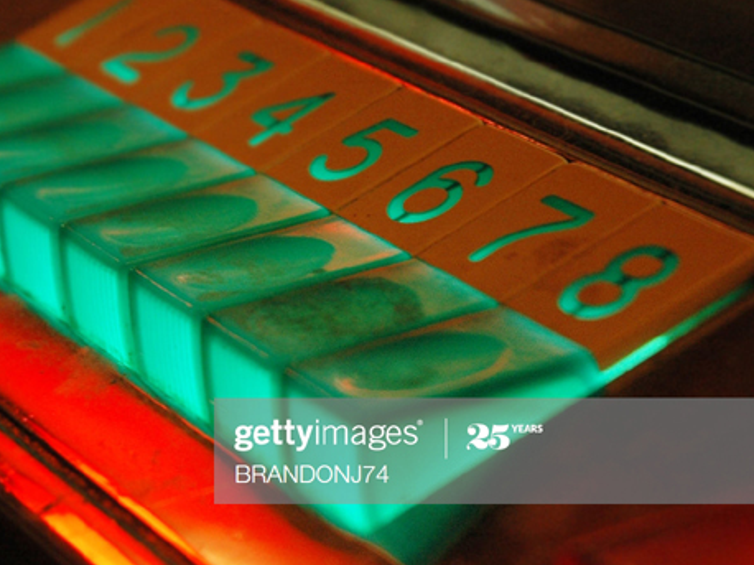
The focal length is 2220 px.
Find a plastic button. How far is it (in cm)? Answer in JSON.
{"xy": [323, 323], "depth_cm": 21.9}
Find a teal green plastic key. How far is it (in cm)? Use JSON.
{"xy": [418, 374], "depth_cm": 21.1}
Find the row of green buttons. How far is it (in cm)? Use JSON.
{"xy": [188, 256], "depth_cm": 23.1}
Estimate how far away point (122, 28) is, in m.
0.28
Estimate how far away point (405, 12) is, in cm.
27.8
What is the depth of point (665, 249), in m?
0.23
